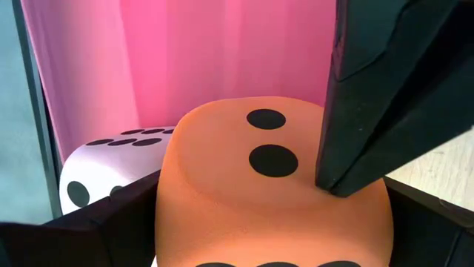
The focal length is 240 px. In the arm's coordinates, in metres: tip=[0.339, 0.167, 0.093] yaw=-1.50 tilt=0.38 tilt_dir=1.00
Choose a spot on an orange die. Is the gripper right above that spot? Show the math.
Orange die: pixel (266, 193)
Spot straight below the gripper: (261, 177)
Gap right in the picture ≈ 0.009 m
Gap up in the picture ≈ 0.006 m (as if seen from straight overhead; perspective puts the point's pixel below the landing spot)
Picture right, in the arm's axes = (cos(yaw), sin(yaw)) = (cos(-1.50), sin(-1.50)) = (0.071, -0.997)
Picture up, in the arm's axes = (-sin(yaw), cos(yaw)) = (0.997, 0.071)
Move = gap right × picture right + gap up × picture up = 0.009 × (0.071, -0.997) + 0.006 × (0.997, 0.071) = (0.007, -0.009) m
Goal = tip + move = (0.339, 0.167) + (0.007, -0.009) = (0.346, 0.158) m
Distance to move = √(0.007² + (-0.009)²) = 0.011 m
Lined up (within 0.02 m)? 0.011 < 0.02, so yes
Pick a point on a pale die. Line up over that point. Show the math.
Pale die: pixel (96, 167)
Spot straight below the gripper: (261, 177)
Gap right in the picture ≈ -0.091 m
Gap up in the picture ≈ -0.001 m
Picture right, in the arm's axes = (cos(yaw), sin(yaw)) = (cos(-1.50), sin(-1.50)) = (0.071, -0.997)
Picture up, in the arm's axes = (-sin(yaw), cos(yaw)) = (0.997, 0.071)
Move = gap right × picture right + gap up × picture up = -0.091 × (0.071, -0.997) + (-0.001) × (0.997, 0.071) = (-0.007, 0.091) m
Goal = tip + move = (0.339, 0.167) + (-0.007, 0.091) = (0.332, 0.258) m
Distance to move = √((-0.007)² + 0.091²) = 0.091 m
Lined up to begin with (within 0.02 m)? 0.091 ≥ 0.02, so no
